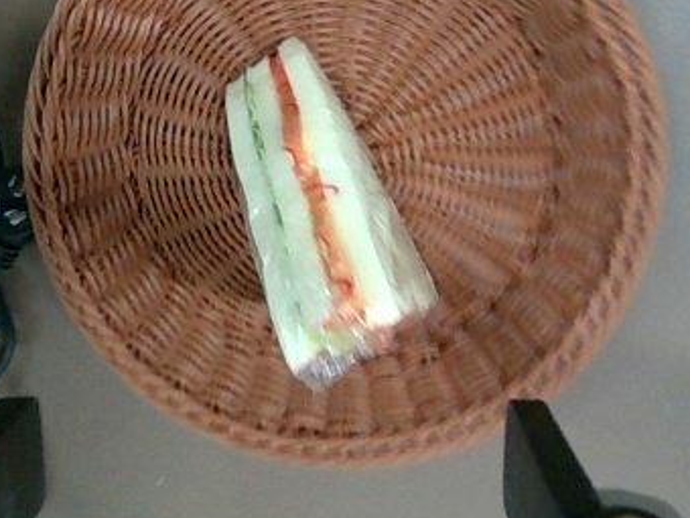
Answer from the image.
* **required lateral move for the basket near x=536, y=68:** Right.
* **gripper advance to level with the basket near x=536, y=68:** 23.5 centimeters.
